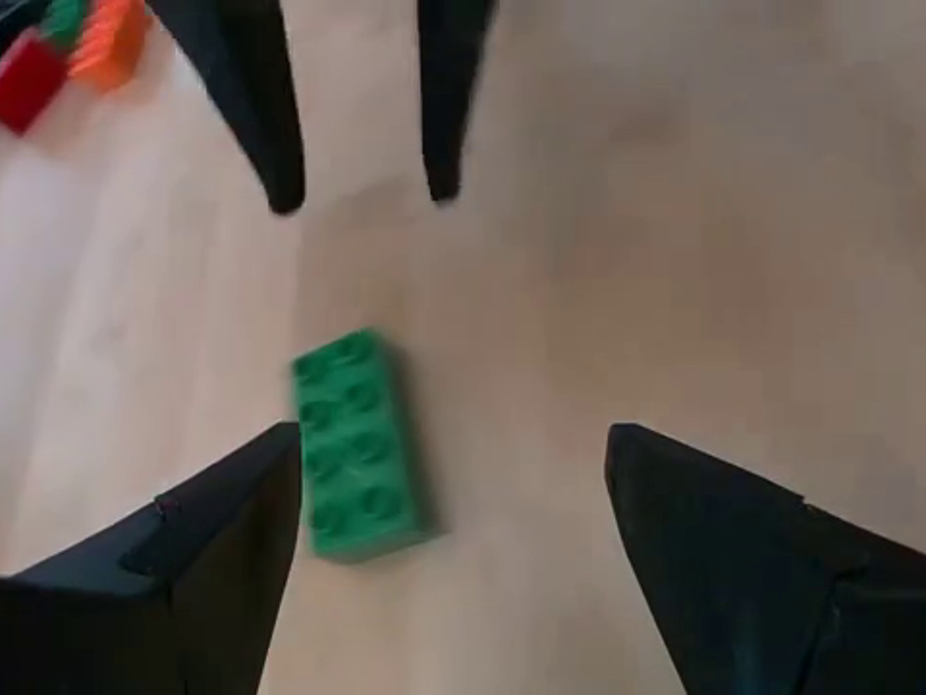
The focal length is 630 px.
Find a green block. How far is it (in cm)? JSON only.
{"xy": [363, 500], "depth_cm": 16.8}
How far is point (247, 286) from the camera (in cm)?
25.5
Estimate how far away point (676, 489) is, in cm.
8.3
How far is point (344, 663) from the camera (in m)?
0.173
